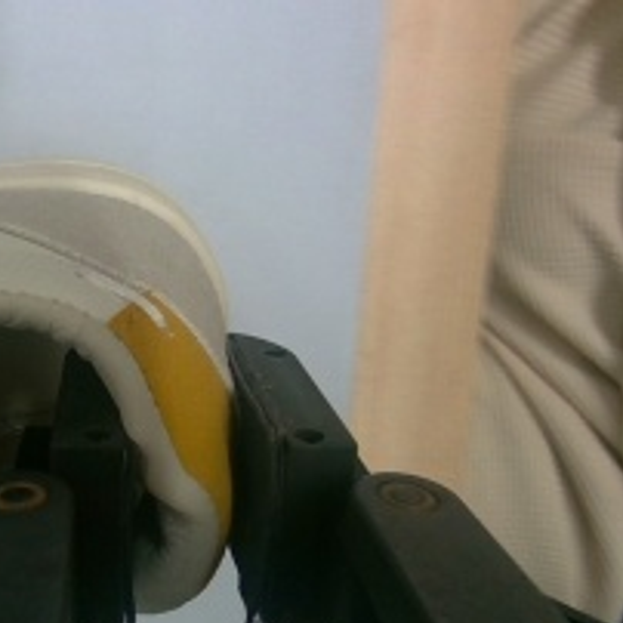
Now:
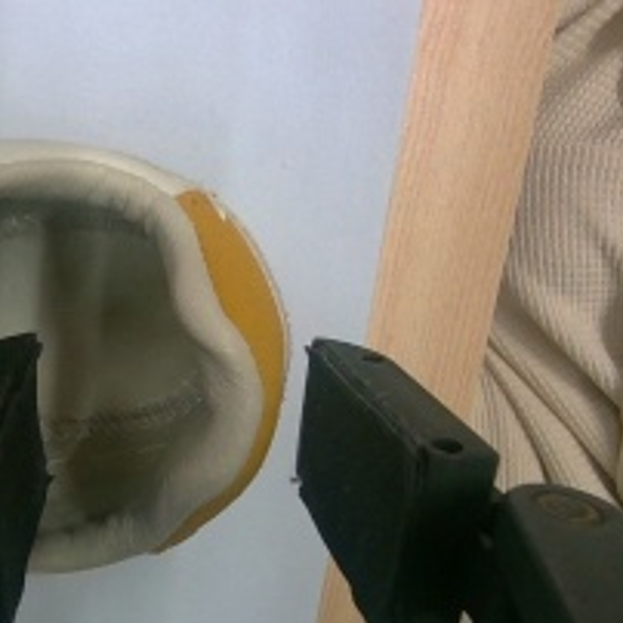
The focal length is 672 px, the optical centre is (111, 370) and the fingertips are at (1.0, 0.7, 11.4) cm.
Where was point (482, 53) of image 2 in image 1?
[448, 46]
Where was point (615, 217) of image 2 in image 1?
[596, 201]
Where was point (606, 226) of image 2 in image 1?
[587, 211]
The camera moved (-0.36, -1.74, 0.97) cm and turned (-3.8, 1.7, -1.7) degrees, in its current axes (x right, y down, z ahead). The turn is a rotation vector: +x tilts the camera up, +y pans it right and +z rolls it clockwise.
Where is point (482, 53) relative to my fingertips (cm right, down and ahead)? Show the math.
Match in image 1: (448, 46)
Lens distortion: small
Without the rotation = (448, 46) rotated by (3.8, -1.7, 1.7) degrees = (445, 5)
Disparity in y = 5 - 53 = -48 px
Pixels from centre = 5 - 370 = -365 px
Depth = (focal length × move down - pixels from centre × move ahead) / disparity = (672 × (-1.74) - (-365) × 0.97) / (-48) = (-1169.28 - (-354.05)) / (-48) = -815.23 / (-48) = 17.0 cm
Right of the camera = (x - centre x) × depth / focal length = (482 - 111) × 17.0 / 672 = 9.4 cm
Down from the camera = (y - centre y) × depth / focal length = (53 - 370) × 17.0 / 672 = -8.0 cm
Offset = (right, down, depth) - fingertips = (9.4, -8.0, 17.0) - (1.0, 0.7, 11.4) = (8.4, -8.7, 5.6) cm
If I closed now, would that point be between the fingertips? no
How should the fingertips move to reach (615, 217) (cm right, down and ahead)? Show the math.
Match in image 1: (596, 201)
Lens distortion: small
Without the rotation = (596, 201) rotated by (3.8, -1.7, 1.7) degrees = (580, 171)
Disparity in y = 171 - 217 = -46 px
Pixels from centre = 171 - 370 = -199 px
Depth = (focal length × move down - pixels from centre × move ahead) / disparity = (672 × (-1.74) - (-199) × 0.97) / (-46) = (-1169.28 - (-193.03)) / (-46) = -976.25 / (-46) = 21.2 cm
Right of the camera ≈ 16.1 cm
Down from the camera ≈ -4.9 cm
Offset = (right, down, depth) - fingertips = (16.1, -4.9, 21.2) - (1.0, 0.7, 11.4) = (15.1, -5.6, 9.8) cm
If I closed now, would that point be between the fingertips? no
